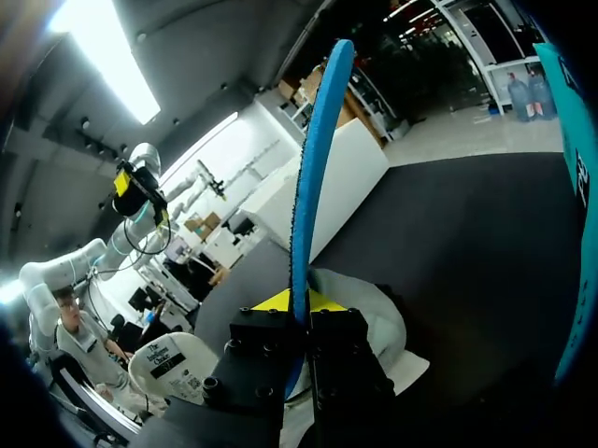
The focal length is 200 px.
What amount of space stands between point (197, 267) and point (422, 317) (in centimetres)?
444.3

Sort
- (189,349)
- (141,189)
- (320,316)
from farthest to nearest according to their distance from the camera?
(141,189) → (189,349) → (320,316)

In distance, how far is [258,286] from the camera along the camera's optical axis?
0.444 metres

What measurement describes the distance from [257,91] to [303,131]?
166.6 cm

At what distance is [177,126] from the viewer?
12.167 feet

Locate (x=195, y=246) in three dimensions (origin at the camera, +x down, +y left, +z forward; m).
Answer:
(0.591, 2.319, 3.925)

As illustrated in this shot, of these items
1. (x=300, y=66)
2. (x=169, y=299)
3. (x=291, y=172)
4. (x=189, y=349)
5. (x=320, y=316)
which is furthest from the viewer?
(x=300, y=66)

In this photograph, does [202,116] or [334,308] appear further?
[202,116]

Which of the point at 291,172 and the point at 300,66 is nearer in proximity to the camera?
the point at 291,172

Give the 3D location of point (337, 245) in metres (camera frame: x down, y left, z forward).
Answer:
(0.045, -0.067, 0.352)

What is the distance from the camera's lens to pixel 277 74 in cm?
379.3

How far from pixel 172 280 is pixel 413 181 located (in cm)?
224.4

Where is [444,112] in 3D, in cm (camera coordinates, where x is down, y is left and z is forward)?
(-177.0, -235.7, 224.8)

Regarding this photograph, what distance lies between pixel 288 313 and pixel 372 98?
3522mm

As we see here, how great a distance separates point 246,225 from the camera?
4.959 ft

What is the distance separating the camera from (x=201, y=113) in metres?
3.880

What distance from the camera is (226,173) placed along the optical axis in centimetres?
417.7

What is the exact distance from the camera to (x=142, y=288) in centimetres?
353.7

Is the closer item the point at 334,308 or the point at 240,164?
the point at 334,308

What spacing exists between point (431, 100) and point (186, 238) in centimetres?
583.4

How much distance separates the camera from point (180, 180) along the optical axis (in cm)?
138.3

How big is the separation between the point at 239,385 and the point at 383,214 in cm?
32.6

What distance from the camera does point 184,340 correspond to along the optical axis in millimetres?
109
